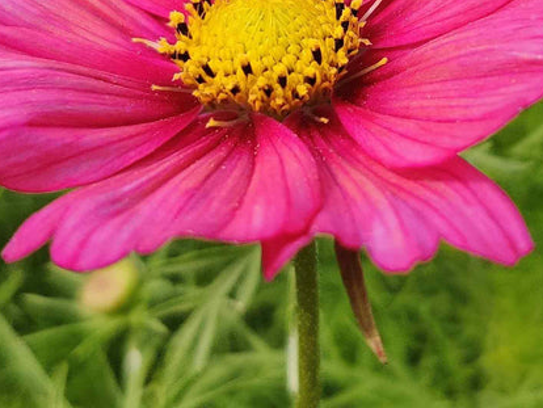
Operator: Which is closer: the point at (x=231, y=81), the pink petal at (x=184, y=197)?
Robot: Pretty sure it's the pink petal at (x=184, y=197).
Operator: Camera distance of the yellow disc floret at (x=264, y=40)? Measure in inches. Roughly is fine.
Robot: The yellow disc floret at (x=264, y=40) sits about 6 in away.
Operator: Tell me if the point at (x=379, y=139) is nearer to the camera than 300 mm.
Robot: yes
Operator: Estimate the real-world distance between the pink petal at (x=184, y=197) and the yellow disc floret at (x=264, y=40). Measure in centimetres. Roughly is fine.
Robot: It's about 3 cm.
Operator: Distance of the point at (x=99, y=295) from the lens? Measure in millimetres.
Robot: Estimated at 186 mm.
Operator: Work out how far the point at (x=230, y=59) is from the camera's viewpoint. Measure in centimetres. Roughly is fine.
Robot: 16 cm.
